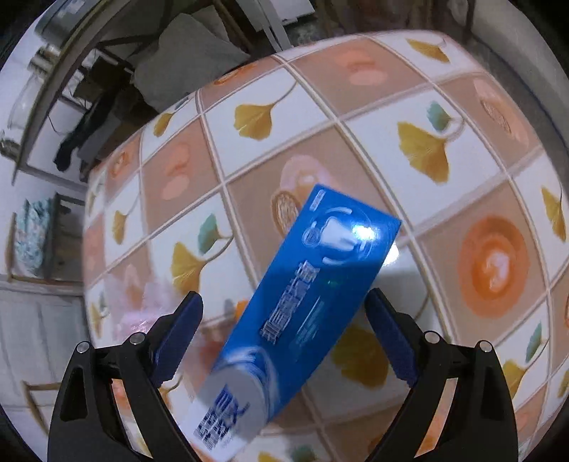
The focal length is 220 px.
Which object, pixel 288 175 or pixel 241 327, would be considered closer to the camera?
pixel 241 327

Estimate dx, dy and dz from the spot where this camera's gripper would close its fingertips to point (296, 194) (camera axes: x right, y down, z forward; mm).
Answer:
(8, -63, 11)

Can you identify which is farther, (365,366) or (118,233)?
(118,233)

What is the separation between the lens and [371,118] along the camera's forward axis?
5.22 inches

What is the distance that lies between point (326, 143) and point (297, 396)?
0.566ft

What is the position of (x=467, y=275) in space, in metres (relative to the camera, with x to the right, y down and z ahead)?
(0.111, 0.025, 0.095)

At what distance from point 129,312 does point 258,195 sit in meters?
0.180

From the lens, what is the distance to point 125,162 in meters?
0.232

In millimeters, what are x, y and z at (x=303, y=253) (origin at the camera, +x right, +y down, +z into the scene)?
(9, 8, 97)

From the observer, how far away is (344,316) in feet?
0.281

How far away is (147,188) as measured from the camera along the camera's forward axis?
198 mm

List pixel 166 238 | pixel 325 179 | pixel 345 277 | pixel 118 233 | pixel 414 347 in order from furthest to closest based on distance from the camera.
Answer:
pixel 118 233
pixel 166 238
pixel 325 179
pixel 345 277
pixel 414 347

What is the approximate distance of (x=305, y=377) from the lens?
0.280ft

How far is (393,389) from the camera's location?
0.097m

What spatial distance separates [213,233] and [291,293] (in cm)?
8.7

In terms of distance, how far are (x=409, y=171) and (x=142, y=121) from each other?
3.398 ft

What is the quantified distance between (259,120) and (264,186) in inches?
2.50

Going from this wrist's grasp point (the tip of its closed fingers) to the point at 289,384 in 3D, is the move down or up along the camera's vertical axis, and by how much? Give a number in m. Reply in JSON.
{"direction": "down", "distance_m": 0.034}

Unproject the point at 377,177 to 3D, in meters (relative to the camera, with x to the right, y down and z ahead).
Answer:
(0.059, -0.036, 0.125)

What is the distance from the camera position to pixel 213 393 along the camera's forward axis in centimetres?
9.7

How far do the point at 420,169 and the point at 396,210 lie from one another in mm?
34

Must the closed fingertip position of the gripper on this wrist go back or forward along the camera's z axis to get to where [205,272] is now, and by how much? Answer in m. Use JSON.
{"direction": "forward", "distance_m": 0.024}

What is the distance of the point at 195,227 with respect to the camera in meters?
0.164

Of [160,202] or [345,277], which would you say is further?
[160,202]

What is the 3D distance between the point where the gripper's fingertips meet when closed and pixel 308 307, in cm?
4.0

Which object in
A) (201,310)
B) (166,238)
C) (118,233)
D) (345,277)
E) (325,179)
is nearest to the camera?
(345,277)

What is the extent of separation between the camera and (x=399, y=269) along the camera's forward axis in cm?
11.2
